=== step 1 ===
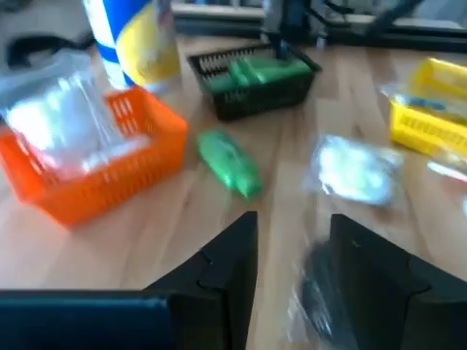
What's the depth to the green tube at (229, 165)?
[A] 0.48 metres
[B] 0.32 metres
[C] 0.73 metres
[B]
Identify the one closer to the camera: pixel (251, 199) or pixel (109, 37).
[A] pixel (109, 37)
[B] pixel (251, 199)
[B]
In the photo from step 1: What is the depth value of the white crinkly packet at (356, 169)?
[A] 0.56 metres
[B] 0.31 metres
[B]
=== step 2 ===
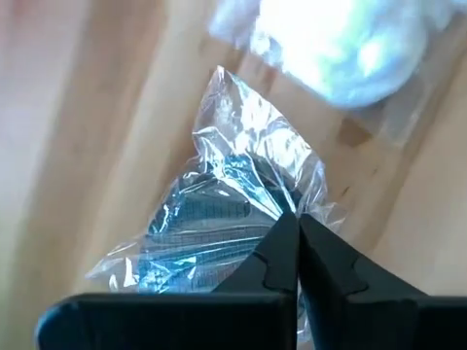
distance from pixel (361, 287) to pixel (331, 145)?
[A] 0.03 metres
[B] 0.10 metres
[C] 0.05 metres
[B]
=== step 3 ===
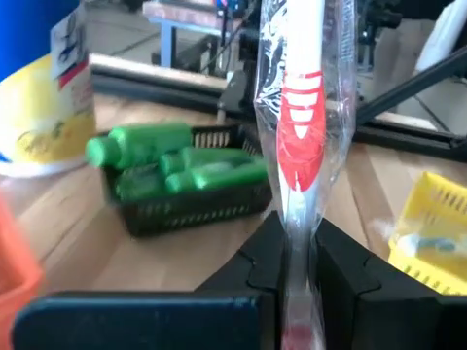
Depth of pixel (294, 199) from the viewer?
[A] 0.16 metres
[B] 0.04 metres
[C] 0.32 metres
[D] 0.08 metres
[D]
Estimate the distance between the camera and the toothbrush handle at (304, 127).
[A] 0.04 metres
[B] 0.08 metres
[B]
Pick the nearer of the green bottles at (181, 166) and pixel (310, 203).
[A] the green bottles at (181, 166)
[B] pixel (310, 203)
[B]
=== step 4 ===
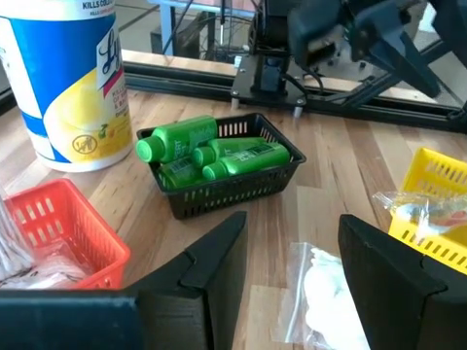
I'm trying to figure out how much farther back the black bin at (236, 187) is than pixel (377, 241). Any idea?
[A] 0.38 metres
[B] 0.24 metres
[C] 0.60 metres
[B]
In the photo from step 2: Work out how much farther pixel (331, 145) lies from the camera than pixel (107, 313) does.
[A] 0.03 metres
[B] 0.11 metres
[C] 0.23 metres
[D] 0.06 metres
[B]
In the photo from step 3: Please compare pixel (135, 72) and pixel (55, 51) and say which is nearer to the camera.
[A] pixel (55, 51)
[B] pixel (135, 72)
[A]
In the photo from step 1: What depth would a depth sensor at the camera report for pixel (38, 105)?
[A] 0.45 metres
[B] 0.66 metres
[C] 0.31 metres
[C]
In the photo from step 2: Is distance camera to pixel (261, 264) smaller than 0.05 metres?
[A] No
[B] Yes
[A]
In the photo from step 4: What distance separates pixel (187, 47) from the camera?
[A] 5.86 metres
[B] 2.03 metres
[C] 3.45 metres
[B]
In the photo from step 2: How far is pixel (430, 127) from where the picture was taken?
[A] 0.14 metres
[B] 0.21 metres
[A]
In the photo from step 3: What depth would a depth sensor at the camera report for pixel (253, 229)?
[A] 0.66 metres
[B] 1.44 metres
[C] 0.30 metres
[C]
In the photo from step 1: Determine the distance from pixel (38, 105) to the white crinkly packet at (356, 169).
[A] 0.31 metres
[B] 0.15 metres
[A]
